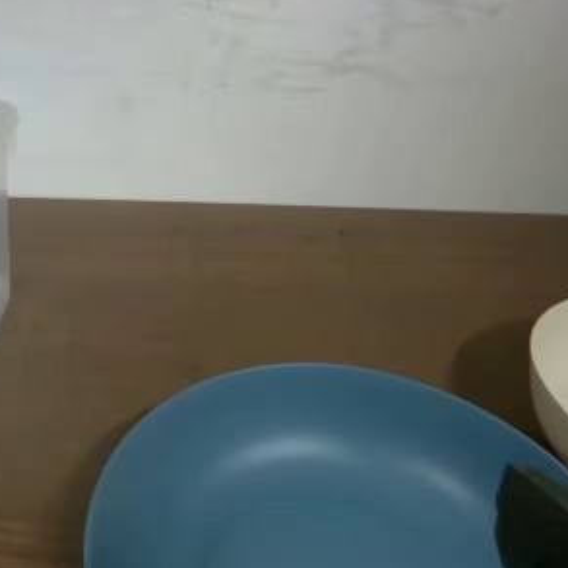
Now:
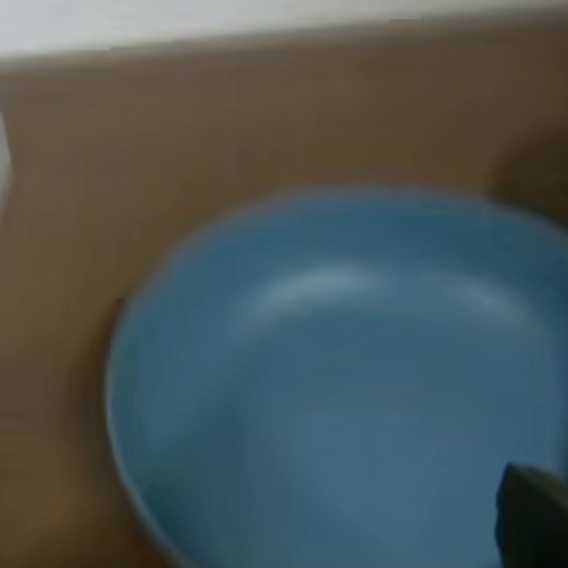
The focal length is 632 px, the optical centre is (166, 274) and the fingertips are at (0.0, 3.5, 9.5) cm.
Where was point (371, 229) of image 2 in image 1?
[344, 403]
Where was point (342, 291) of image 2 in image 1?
[314, 457]
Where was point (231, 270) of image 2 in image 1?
[214, 423]
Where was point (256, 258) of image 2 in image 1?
[238, 415]
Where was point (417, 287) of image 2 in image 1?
[382, 464]
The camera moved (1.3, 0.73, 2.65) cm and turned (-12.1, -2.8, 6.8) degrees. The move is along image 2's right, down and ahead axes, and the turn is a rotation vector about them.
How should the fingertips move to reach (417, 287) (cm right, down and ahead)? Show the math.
Match in image 1: (382, 464)
Lens distortion: small, but the shift is too small to rely on once the turn is undone
Depth by eye ≈ 29.2 cm
Right of the camera = (x - centre x) · depth / focal length = (417 - 166) · 29.2 / 632 = 11.6 cm
Down from the camera = (y - centre y) · depth / focal length = (287 - 274) · 29.2 / 632 = 0.6 cm
Offset = (right, down, depth) - fingertips = (11.6, 0.6, 29.2) - (0.0, 3.5, 9.5) = (11.6, -2.9, 19.7) cm
Would closing now pinch that exact spot? no
